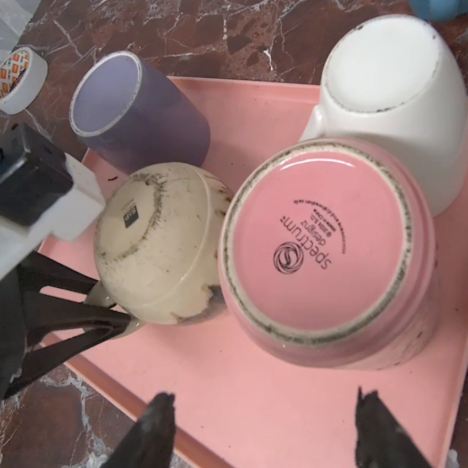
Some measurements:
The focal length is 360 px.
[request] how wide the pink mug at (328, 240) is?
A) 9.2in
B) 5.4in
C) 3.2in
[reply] C
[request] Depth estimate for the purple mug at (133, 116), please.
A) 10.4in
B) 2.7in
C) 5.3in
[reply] A
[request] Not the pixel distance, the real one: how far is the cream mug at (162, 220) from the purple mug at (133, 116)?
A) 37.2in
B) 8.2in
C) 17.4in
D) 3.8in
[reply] D
